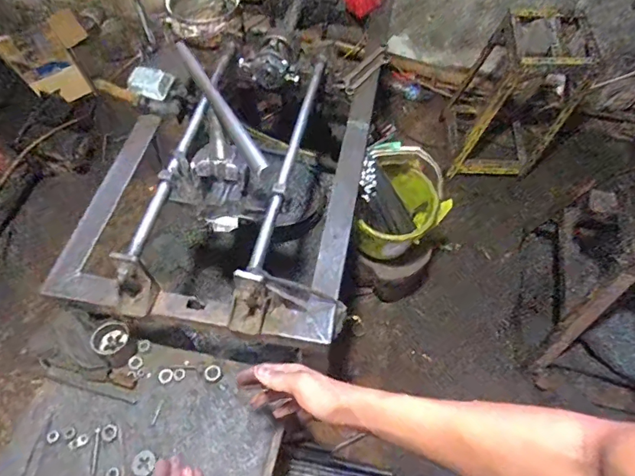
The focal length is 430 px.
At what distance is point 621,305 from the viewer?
3.822ft

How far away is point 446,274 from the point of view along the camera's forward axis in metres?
1.50

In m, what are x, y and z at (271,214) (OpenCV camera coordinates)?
(-0.076, -0.040, 0.721)

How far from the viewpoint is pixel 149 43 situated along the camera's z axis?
1.88 m

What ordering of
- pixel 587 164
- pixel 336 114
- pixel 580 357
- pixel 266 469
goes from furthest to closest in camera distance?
pixel 587 164
pixel 580 357
pixel 336 114
pixel 266 469

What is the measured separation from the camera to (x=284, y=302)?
0.75 m

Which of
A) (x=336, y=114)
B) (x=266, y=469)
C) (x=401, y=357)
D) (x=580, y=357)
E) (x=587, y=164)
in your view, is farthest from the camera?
(x=587, y=164)

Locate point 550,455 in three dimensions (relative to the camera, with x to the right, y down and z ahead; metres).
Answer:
(0.194, 0.180, 0.355)

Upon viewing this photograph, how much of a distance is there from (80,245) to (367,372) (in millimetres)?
947

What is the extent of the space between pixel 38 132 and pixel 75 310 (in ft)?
3.72

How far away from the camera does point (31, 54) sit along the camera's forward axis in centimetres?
215.3

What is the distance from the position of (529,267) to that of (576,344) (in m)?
0.32

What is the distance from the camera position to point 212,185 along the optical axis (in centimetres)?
77.4

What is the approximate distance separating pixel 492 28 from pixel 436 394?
155.4cm

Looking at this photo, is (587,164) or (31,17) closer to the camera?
(587,164)

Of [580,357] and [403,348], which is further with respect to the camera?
[403,348]

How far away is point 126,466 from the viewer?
71.0cm

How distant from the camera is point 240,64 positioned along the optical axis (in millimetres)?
955

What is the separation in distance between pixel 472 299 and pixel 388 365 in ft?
1.20

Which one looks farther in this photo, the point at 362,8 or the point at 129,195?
the point at 129,195

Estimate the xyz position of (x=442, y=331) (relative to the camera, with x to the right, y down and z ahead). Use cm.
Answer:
(41.5, 30.8, 142.5)

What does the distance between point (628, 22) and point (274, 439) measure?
79.48 inches

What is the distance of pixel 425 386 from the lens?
138.9 cm
